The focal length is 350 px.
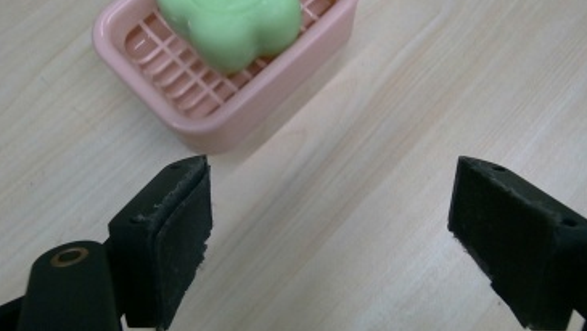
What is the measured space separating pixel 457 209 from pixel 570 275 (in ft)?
0.100

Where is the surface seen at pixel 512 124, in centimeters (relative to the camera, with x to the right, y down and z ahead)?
(12.4, -2.3, 19.3)

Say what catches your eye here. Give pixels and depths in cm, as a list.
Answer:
- pink slotted soap dish (193,108): 17.9 cm
- green flower-shaped soap (232,8): 14.7 cm

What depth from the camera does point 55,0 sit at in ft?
0.666

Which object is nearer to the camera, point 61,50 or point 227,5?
point 227,5

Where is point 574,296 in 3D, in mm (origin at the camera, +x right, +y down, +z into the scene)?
(55, 26, 67)

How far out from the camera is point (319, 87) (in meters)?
0.195

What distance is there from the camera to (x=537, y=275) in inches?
2.68

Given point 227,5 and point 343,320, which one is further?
point 343,320

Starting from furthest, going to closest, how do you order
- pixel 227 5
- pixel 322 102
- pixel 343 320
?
pixel 322 102 → pixel 343 320 → pixel 227 5

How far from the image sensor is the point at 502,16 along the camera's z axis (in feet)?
0.673

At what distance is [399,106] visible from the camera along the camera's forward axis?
7.61 inches

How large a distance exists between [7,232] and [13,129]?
0.054 meters

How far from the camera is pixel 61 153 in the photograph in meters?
0.186

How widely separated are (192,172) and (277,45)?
95mm

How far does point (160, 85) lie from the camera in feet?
0.586

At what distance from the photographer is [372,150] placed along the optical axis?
0.619 ft

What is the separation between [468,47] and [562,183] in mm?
92
